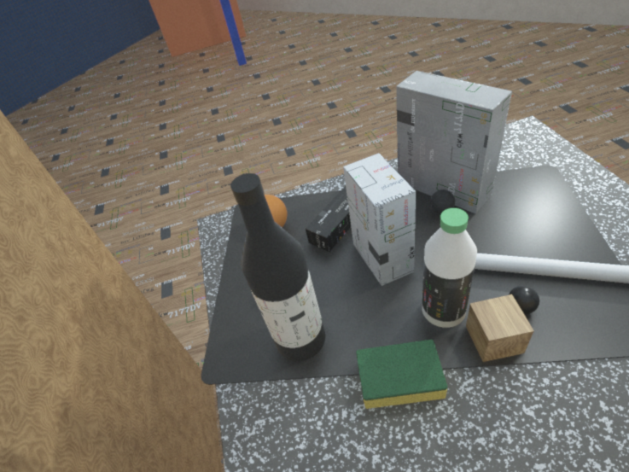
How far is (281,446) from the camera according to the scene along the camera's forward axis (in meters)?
0.521

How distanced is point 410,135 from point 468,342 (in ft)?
1.187

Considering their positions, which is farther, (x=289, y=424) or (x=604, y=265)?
(x=604, y=265)

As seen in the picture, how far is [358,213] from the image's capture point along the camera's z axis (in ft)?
2.052

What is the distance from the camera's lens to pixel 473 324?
558 mm

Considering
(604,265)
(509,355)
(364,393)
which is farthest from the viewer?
(604,265)

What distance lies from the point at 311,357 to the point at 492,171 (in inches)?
17.13

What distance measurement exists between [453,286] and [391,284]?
14.8cm

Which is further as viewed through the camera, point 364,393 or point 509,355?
point 509,355

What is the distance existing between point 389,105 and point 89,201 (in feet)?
5.600

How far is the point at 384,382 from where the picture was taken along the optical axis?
521 millimetres

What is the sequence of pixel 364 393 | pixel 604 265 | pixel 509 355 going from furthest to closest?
pixel 604 265 > pixel 509 355 > pixel 364 393

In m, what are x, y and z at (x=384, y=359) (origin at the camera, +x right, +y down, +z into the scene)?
(0.092, 0.162, 0.542)

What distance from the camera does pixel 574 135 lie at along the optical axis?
6.208 feet

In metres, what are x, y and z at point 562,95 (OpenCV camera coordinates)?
(1.272, -0.724, 2.126)

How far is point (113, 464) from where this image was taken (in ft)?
2.073

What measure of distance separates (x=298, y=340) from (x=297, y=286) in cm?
10.8

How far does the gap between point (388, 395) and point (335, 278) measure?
0.735 feet

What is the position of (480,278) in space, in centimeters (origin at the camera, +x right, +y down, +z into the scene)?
(25.7, 6.6, 64.2)

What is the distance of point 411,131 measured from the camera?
0.719 metres

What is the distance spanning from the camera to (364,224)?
61.6 cm

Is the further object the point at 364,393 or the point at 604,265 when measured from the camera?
the point at 604,265

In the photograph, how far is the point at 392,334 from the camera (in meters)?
0.601
